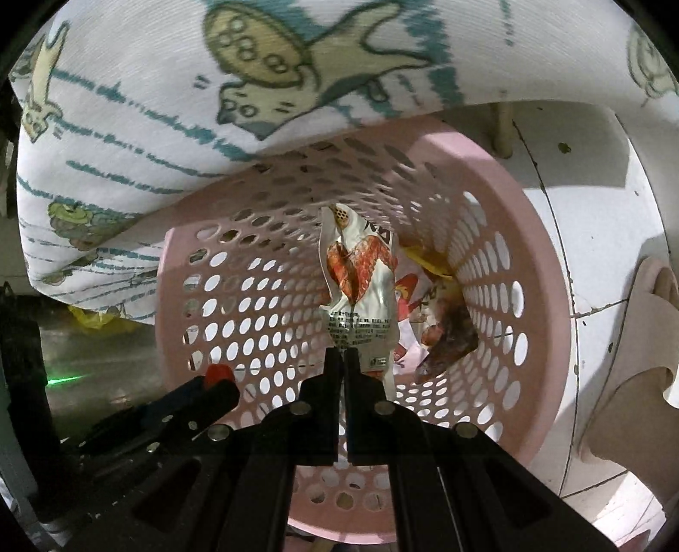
Prompt: Depth estimate for pixel column 124, row 382, please.
Response: Approx. 33.0 cm.

Prompt: Find the depth of pixel column 368, row 121.
Response: Approx. 6.7 cm.

Prompt: Compute the depth of pixel column 282, row 418 in camera coordinates.
Response: Approx. 7.1 cm.

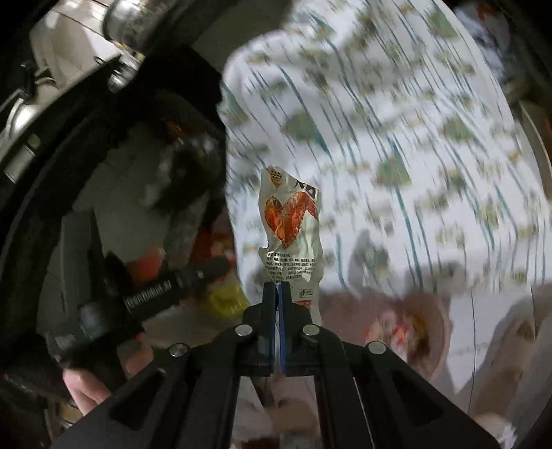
Prompt: Depth estimate for pixel column 444, row 234, please.
Response: Approx. 19.9 cm.

Prompt: Find the depth of pixel column 332, row 111.
Response: Approx. 32.2 cm.

Prompt: Compute the depth of pixel column 268, row 314 in camera coordinates.
Response: Approx. 9.0 cm.

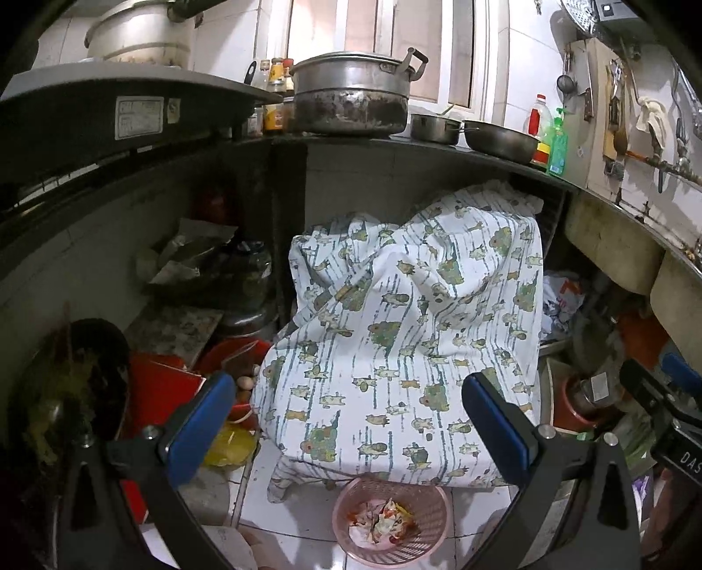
Prompt: Depth estimate for pixel column 428, row 127, please.
Response: Approx. 65.2 cm.

Prompt: Find the depth of pixel column 470, row 253.
Response: Approx. 55.8 cm.

Prompt: Compute the depth of pixel column 344, row 123 in camera coordinates.
Response: Approx. 43.0 cm.

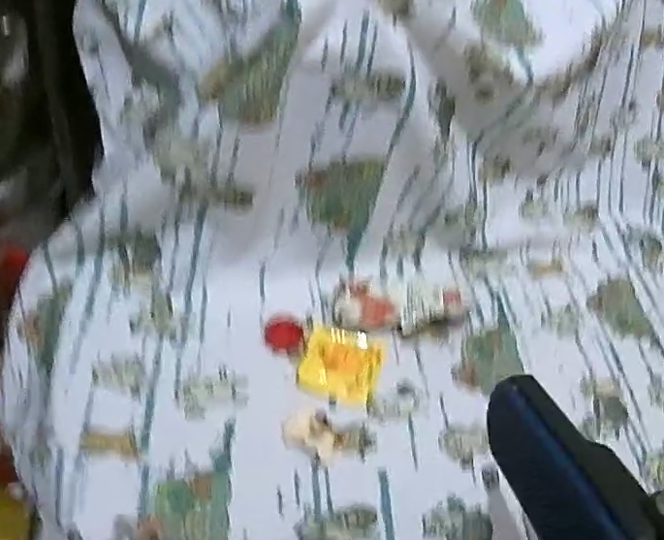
Prompt: Depth estimate for pixel column 24, row 468, please.
Response: Approx. 38.7 cm.

Prompt: Find the depth of pixel column 520, row 63.
Response: Approx. 41.1 cm.

Prompt: Compute the depth of pixel column 106, row 35 in camera coordinates.
Response: Approx. 52.9 cm.

